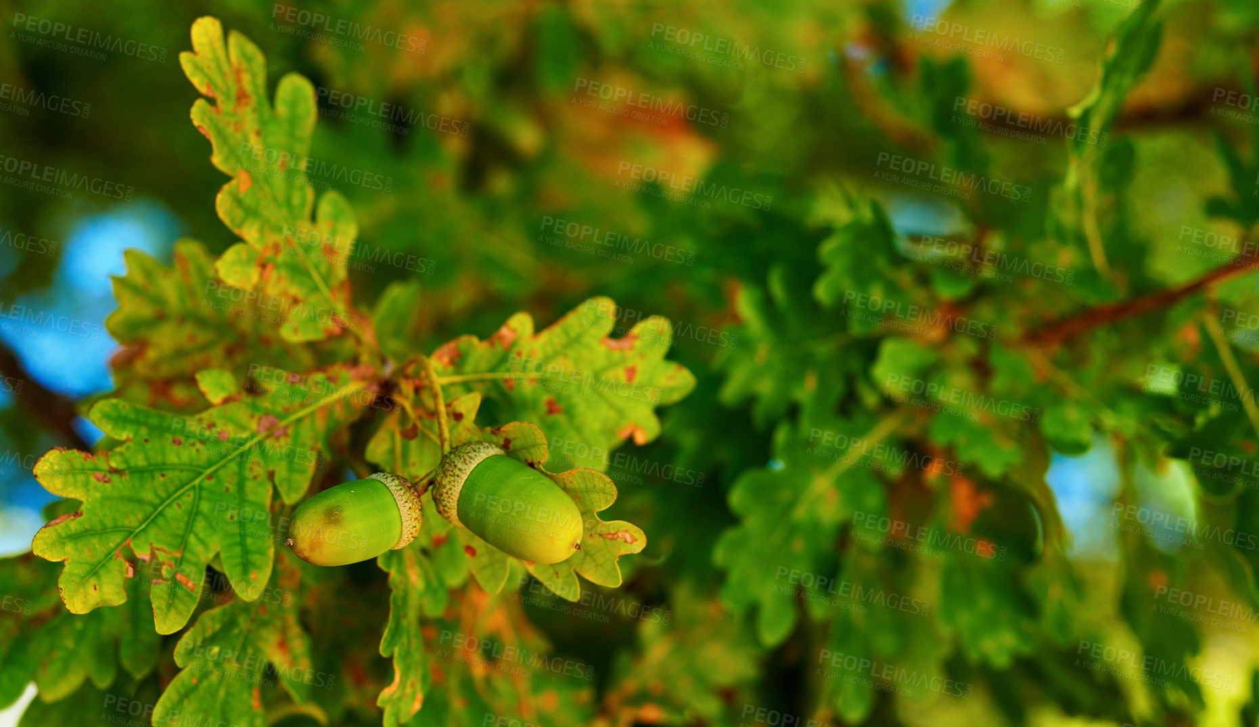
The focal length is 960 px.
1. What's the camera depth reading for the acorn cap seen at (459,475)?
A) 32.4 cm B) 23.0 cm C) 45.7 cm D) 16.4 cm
D) 16.4 cm
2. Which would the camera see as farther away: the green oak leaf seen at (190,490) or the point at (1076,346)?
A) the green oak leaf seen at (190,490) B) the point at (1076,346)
B) the point at (1076,346)
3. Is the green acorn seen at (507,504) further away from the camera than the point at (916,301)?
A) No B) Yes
A) No
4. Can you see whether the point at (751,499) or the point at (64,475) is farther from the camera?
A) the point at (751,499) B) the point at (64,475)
A) the point at (751,499)
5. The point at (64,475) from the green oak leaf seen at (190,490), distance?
2.0 cm.
